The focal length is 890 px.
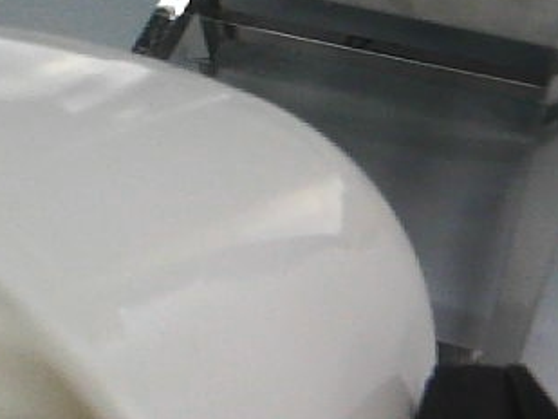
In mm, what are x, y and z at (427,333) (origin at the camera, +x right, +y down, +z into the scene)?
(21, 18, 126)

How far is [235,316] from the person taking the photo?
0.301 feet

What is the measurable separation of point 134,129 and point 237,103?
21 millimetres

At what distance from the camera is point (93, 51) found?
0.12 m

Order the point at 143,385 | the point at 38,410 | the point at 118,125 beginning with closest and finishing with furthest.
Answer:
the point at 143,385 < the point at 118,125 < the point at 38,410

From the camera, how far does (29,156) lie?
0.09 m

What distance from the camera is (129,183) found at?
3.79 inches

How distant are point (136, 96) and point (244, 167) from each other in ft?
0.05

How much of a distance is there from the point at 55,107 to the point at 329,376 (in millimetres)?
43

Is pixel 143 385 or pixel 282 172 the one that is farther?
pixel 282 172

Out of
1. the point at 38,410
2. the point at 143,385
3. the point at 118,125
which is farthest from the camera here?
the point at 38,410

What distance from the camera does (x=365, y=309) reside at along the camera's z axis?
10.9cm

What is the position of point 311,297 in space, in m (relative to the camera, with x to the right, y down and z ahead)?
(0.004, 0.010, 0.102)

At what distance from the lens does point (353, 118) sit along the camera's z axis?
54.92 inches

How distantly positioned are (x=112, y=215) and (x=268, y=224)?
20mm

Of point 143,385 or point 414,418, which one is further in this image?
point 414,418

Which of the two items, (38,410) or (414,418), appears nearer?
(414,418)

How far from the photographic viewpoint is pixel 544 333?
120.9cm

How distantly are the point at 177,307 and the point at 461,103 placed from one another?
1.40 metres

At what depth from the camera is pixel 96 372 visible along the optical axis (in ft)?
0.26

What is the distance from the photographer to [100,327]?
8.1 centimetres

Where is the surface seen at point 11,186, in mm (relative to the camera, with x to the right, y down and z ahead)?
(-25, -2, 88)
